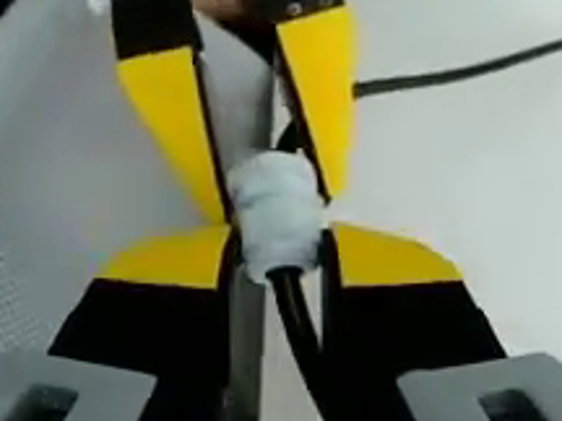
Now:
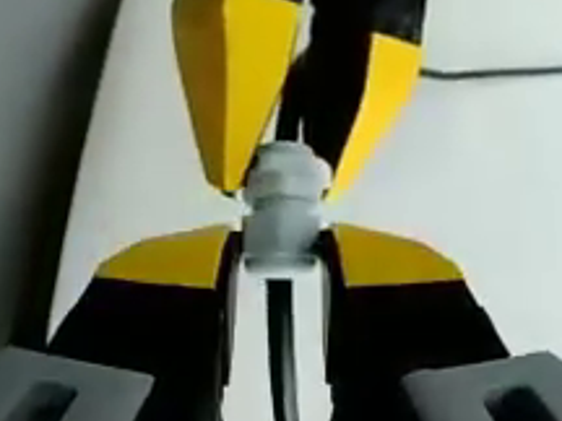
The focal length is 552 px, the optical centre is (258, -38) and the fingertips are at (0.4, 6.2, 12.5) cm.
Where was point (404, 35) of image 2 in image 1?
[315, 7]
